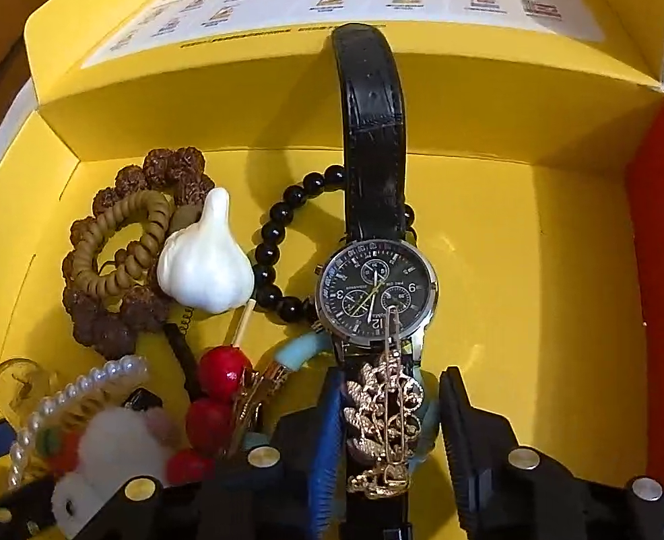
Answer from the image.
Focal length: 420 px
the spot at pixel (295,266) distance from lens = 16.1 cm
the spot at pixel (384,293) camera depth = 12.5 cm
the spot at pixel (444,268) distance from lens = 14.7 cm
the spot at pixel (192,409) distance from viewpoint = 12.8 cm
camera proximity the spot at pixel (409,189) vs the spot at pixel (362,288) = the spot at pixel (362,288)
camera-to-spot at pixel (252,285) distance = 14.4 cm
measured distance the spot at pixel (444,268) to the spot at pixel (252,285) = 6.8 cm
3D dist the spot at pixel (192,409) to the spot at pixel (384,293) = 7.4 cm
